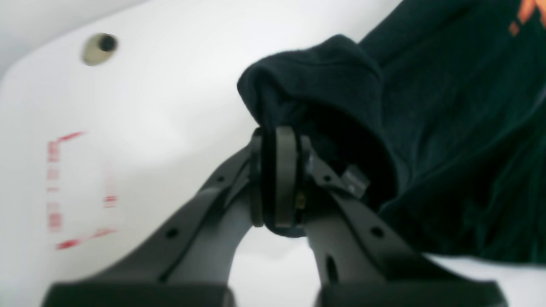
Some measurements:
How far does the surface at <129, 152> lie from the point of view of this shot? 30.9 centimetres
What's the z-distance of the surface at <63, 203> from the camera? 29.7 centimetres
how far away is the surface at <16, 118> from the camera in this shot 36.8 centimetres
Which one is less deep in the scene, the surface at <36, 270> or the surface at <50, 168>? the surface at <36, 270>
which is nearer, the surface at <301, 193> or the surface at <56, 193> the surface at <301, 193>
